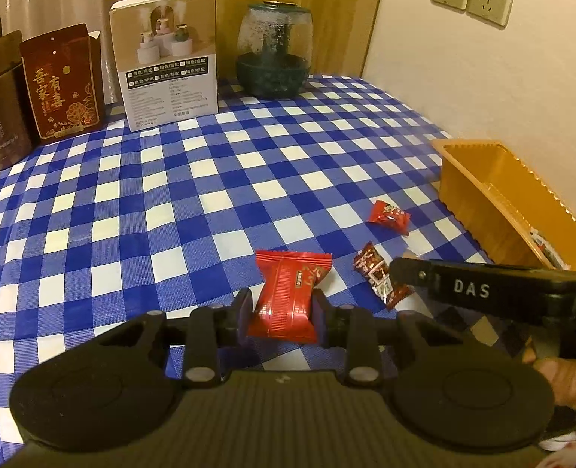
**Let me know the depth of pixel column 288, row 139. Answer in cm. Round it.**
34

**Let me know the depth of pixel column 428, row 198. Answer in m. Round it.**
0.30

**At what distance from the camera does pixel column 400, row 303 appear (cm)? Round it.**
20

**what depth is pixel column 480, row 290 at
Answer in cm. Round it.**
11

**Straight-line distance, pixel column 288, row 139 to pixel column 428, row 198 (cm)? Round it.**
19

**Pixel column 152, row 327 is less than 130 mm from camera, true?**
Yes.

